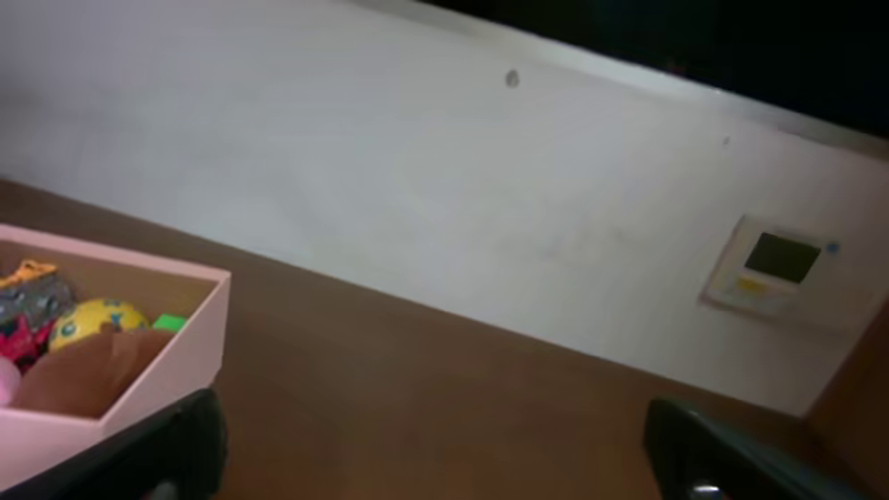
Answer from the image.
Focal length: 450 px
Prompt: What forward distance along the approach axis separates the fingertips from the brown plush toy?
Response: Approximately 15.3 cm.

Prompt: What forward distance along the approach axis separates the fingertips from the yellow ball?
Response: Approximately 23.1 cm.

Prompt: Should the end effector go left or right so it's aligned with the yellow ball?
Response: Left.

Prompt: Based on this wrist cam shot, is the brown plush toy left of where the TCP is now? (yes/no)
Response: Yes.

